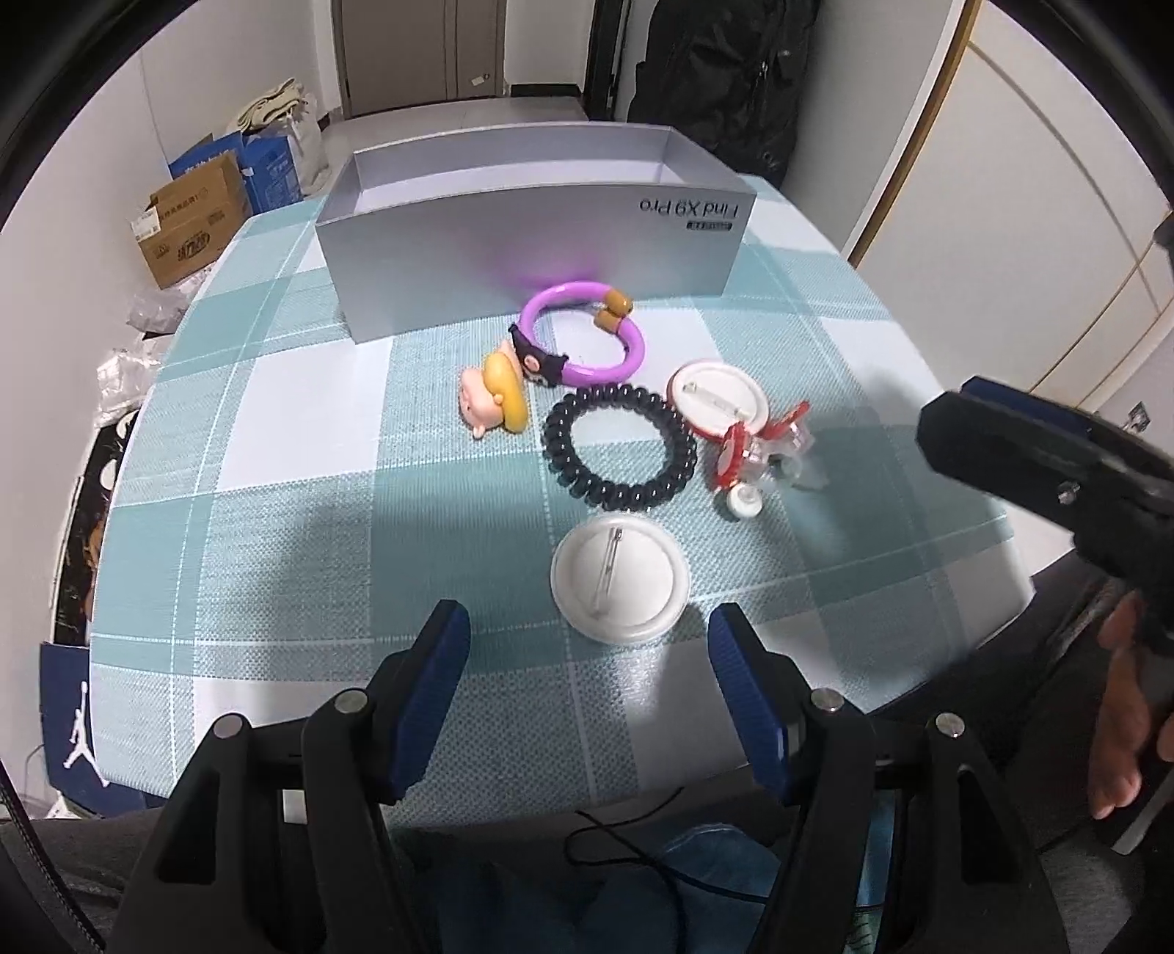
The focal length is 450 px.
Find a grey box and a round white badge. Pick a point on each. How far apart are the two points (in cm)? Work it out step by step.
Grey box: at (450, 227), depth ≈ 14.0 cm
Round white badge: at (617, 571), depth ≈ 13.5 cm
Gap across the image ≈ 13.6 cm
Depth gap = 14.0 - 13.5 = 0.5 cm
Distance = sqrt(gap across the image^2 + depth gap^2) = sqrt(13.6^2 + 0.5^2) = 13.6 cm
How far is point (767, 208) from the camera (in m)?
0.271
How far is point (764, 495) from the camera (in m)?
0.154
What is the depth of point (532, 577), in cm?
13.4
